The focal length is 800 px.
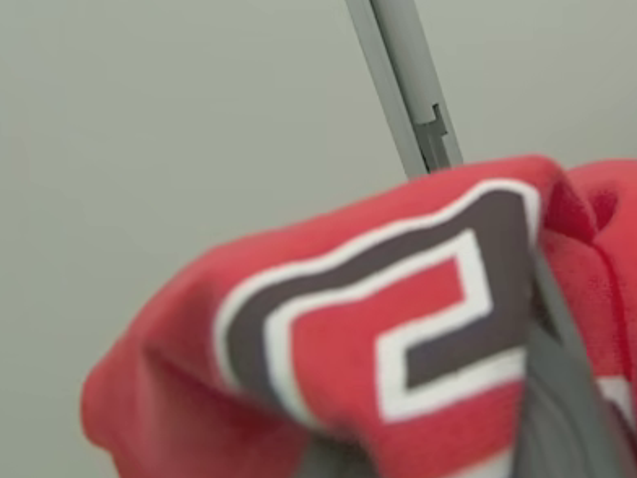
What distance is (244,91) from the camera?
2.299ft

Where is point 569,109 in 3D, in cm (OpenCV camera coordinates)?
(29.6, -15.3, 90.1)

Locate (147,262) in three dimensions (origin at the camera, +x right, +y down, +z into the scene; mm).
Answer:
(-132, 17, 677)

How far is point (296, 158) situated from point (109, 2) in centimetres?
20.2

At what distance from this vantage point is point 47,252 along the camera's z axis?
2.098ft

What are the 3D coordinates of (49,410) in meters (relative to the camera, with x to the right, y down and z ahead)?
(-0.195, 0.126, 0.654)

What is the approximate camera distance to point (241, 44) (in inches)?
27.31

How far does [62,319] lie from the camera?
650 mm

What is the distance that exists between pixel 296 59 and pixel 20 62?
0.224 metres

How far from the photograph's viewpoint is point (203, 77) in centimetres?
68.1

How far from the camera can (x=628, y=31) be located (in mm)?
940

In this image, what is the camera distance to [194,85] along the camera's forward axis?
678 millimetres

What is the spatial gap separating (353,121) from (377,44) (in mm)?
81

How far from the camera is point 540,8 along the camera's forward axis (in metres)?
0.860

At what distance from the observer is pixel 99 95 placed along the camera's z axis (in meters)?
0.643
